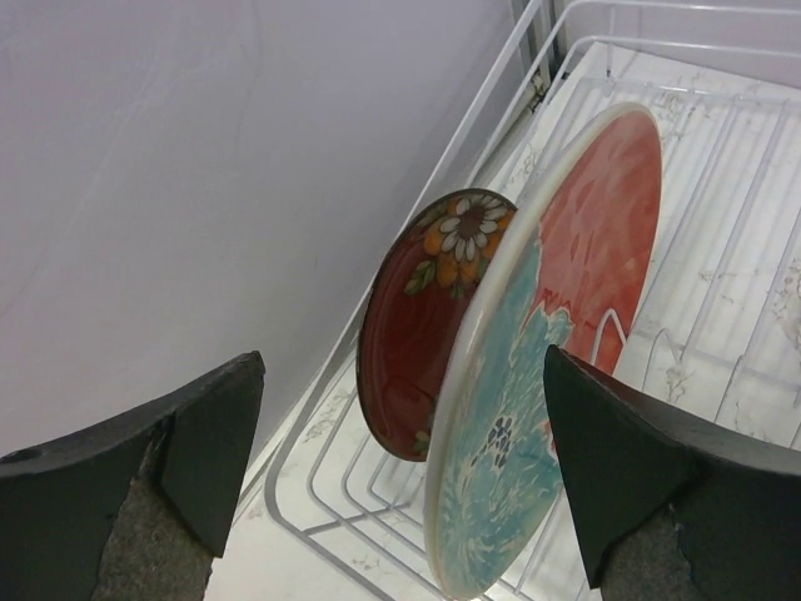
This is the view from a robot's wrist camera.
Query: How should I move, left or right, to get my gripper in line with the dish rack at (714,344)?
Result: right
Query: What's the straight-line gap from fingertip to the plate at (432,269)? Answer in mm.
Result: It's 125 mm.
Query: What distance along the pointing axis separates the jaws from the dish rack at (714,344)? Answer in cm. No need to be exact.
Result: Still 9 cm.
